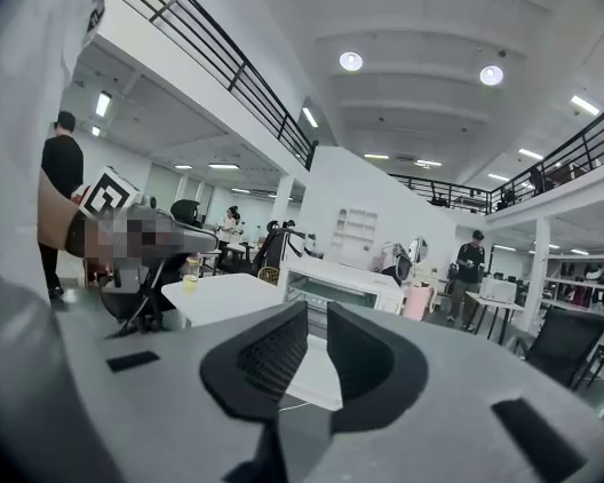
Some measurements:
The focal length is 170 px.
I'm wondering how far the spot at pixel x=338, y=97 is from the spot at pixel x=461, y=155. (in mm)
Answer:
5393 millimeters.
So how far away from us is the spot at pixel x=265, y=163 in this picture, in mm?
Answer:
4084 millimeters.
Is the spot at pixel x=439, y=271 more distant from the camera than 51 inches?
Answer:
Yep.
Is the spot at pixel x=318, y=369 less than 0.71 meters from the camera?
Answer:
Yep.
